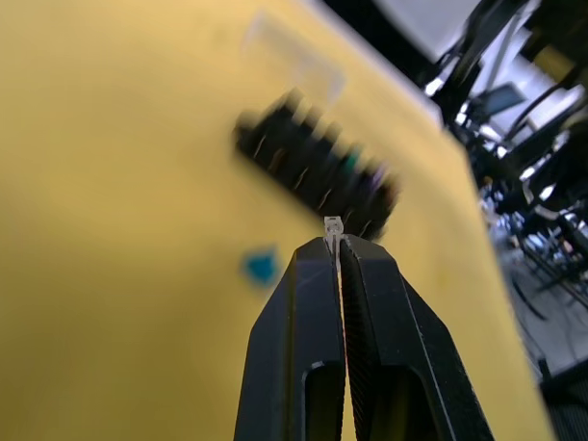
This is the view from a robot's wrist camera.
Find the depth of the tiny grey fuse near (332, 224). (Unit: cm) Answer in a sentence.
Relative to the camera, the tiny grey fuse near (332, 224) sits at a depth of 10.5 centimeters.

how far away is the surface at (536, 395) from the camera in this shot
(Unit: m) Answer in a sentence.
From the viewpoint of this photo, the surface at (536, 395) is 0.247 meters away.

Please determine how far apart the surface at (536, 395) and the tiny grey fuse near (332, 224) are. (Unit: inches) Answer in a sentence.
The surface at (536, 395) and the tiny grey fuse near (332, 224) are 9.2 inches apart.

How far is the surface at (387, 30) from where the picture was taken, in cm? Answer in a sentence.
Relative to the camera, the surface at (387, 30) sits at a depth of 84.4 centimeters.

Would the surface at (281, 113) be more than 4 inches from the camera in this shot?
Yep.

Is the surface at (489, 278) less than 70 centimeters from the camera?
Yep.

